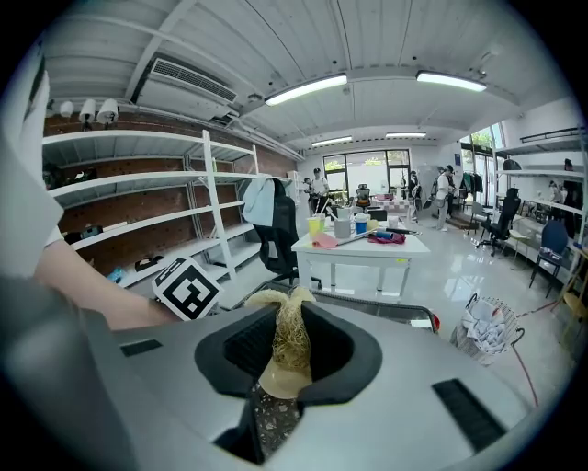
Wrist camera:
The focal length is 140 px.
Q1. Out of pixel 365,123 and pixel 328,140, which is closer in?
A1. Pixel 365,123

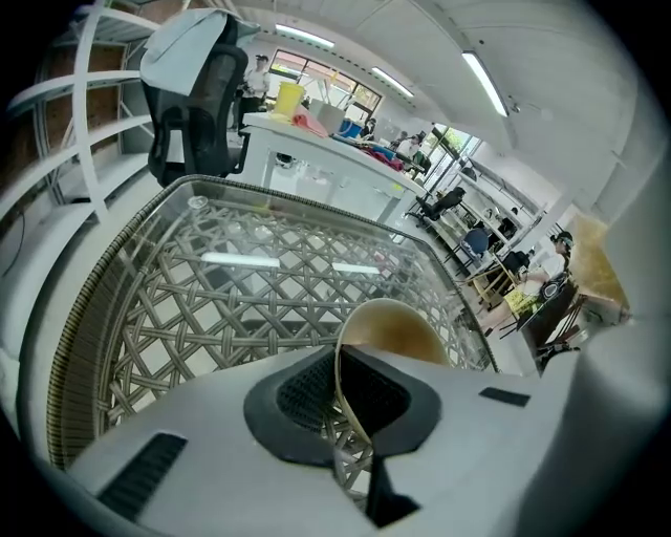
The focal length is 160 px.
Q2. Out of the thin bowl wall at 390,327 and pixel 365,229, which is closer in?
A2. The thin bowl wall at 390,327

